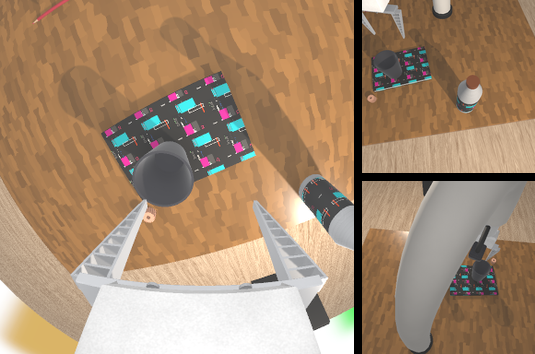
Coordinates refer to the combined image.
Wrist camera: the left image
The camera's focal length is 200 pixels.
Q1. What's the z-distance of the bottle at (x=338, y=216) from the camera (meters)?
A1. The bottle at (x=338, y=216) sits about 0.222 meters away.

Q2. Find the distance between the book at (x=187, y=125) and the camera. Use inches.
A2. Somewhere near 11.7 inches.

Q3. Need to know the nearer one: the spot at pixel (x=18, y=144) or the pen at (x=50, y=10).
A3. I'd say the pen at (x=50, y=10).

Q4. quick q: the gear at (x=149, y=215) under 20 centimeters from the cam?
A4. No.

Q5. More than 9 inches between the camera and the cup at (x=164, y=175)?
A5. Yes.

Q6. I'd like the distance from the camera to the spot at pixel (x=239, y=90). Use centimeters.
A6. Its depth is about 27.8 centimeters.

